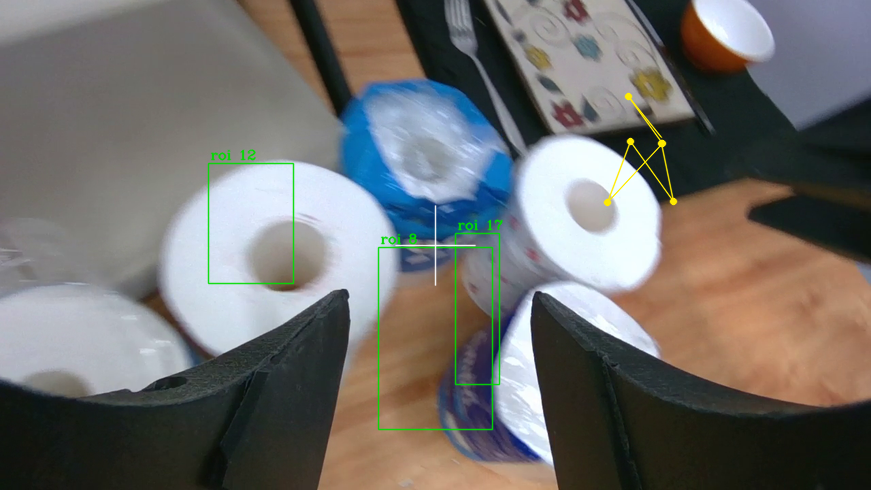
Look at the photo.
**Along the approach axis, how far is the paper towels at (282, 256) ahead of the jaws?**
5.7 cm

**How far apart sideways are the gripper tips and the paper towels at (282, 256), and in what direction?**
left: 8.0 cm

